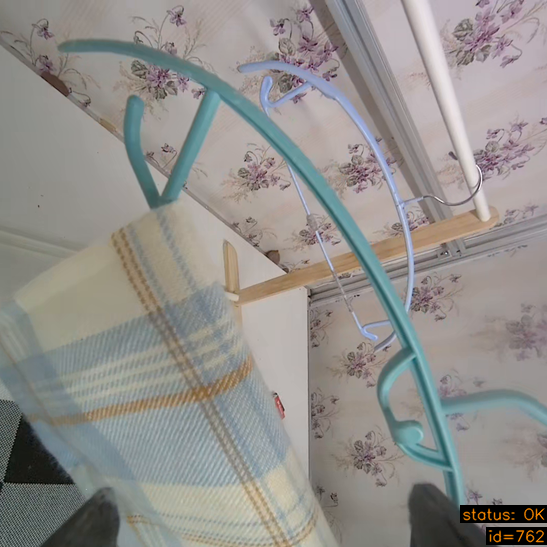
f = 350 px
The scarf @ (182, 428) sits 8.8 centimeters from the gripper's fingertips.
